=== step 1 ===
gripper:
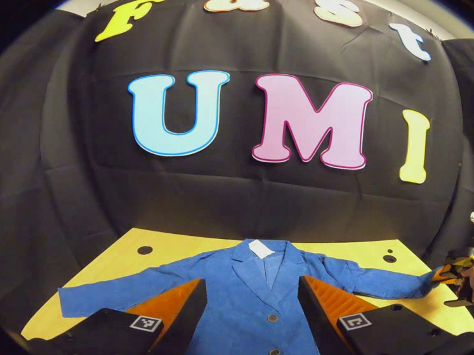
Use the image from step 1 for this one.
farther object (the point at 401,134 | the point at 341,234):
The point at 341,234
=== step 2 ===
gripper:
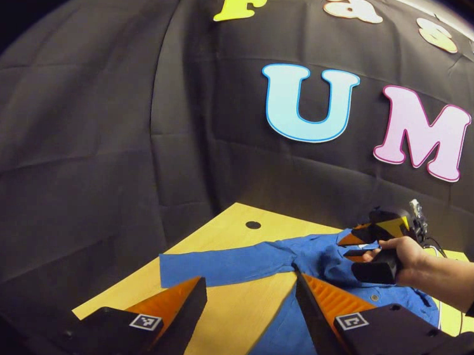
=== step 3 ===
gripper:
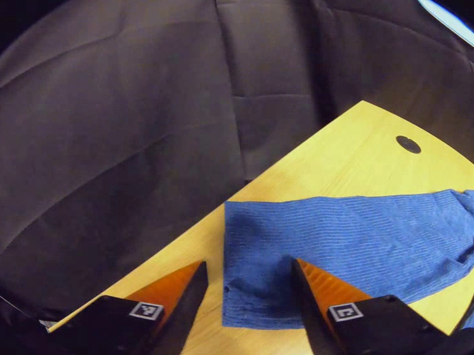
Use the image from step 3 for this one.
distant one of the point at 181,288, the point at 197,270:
The point at 197,270
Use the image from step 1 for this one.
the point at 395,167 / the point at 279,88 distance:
45.6cm
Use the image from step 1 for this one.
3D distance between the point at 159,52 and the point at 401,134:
78.6cm
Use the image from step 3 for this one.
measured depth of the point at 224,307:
13.3cm
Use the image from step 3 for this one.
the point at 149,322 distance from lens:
5.6cm
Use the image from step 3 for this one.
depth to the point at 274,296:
13.4cm
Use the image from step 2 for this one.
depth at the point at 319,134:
60.0cm
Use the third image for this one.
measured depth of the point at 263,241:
17.8cm
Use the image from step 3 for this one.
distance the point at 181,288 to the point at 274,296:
7.9cm
